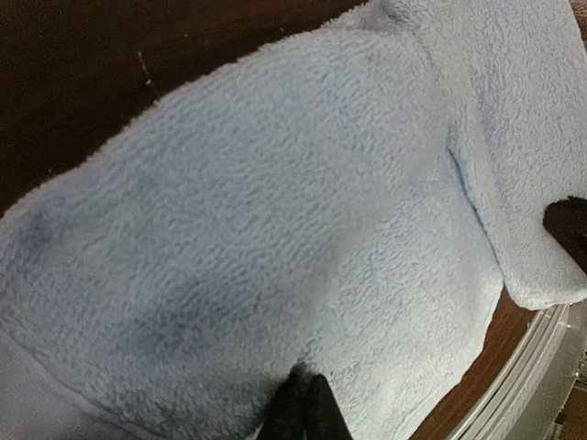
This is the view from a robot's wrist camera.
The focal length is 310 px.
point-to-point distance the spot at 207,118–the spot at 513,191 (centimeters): 12.1
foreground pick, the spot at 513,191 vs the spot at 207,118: spot at 207,118
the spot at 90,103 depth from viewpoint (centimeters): 6.2
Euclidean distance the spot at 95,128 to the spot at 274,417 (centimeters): 8.6
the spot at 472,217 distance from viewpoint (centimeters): 12.3
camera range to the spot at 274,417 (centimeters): 6.8
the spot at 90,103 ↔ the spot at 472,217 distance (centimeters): 14.7
